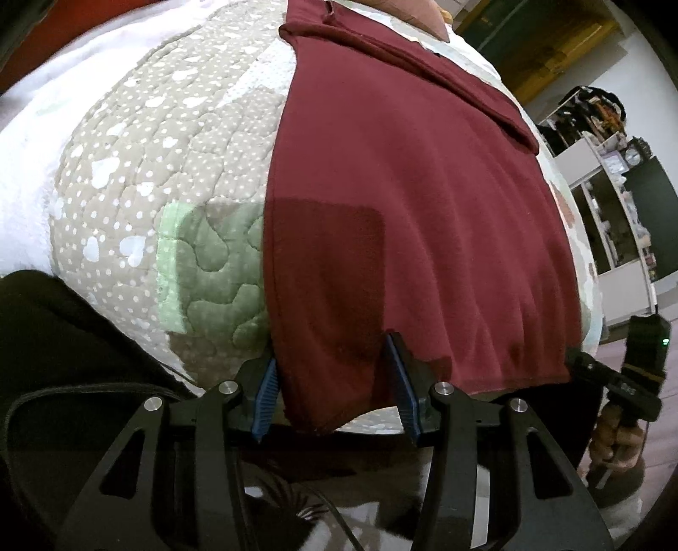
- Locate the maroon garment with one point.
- (406, 203)
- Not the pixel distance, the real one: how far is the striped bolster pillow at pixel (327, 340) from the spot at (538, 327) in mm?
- I can't tell, because I don't see any striped bolster pillow.
